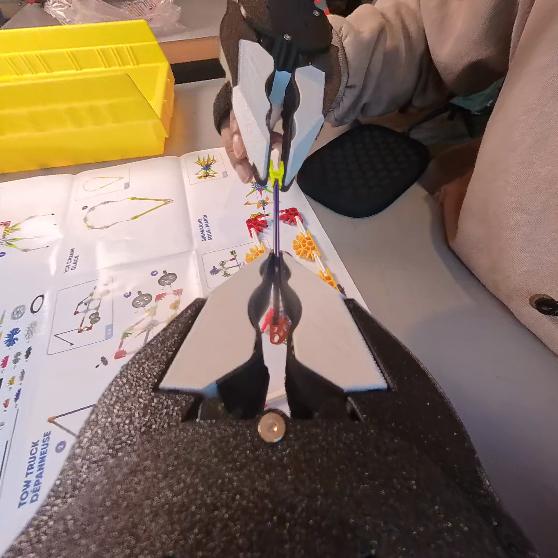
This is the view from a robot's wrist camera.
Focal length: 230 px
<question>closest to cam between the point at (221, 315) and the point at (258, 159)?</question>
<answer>point at (221, 315)</answer>
